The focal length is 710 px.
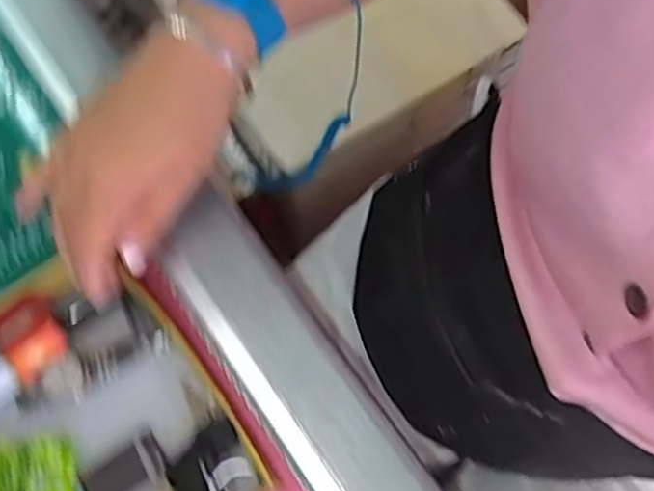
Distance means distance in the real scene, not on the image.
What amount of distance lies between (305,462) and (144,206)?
14.6 cm

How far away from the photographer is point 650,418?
0.356 metres

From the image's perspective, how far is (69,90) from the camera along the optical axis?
0.449 m

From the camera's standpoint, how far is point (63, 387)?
446 mm

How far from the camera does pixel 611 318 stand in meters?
0.327

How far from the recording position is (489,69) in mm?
689

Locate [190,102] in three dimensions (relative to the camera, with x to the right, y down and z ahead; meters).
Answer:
(-0.065, -0.069, 0.346)

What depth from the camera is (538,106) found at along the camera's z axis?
33.8 centimetres

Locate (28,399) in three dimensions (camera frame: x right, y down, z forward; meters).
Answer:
(-0.179, 0.093, 0.444)

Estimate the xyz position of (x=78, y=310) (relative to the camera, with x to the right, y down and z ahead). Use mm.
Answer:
(-162, 42, 479)

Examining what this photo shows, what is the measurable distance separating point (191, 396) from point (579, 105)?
0.941 ft

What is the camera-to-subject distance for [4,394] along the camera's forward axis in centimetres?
43.8

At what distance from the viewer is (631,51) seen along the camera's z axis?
0.256 metres

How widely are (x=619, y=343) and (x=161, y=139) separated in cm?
23.7

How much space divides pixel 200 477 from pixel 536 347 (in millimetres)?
205

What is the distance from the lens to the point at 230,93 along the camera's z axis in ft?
1.157
